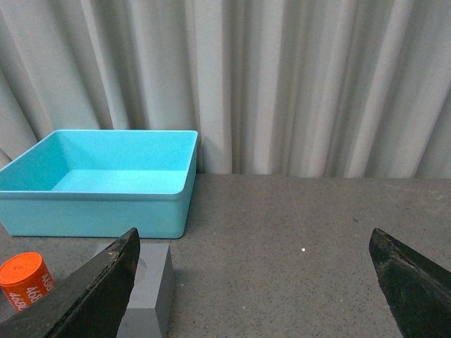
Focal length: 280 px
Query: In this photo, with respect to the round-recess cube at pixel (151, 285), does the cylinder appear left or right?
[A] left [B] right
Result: [A]
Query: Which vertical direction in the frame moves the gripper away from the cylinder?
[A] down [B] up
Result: [B]
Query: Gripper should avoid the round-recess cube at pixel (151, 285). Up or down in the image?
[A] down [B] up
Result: [B]
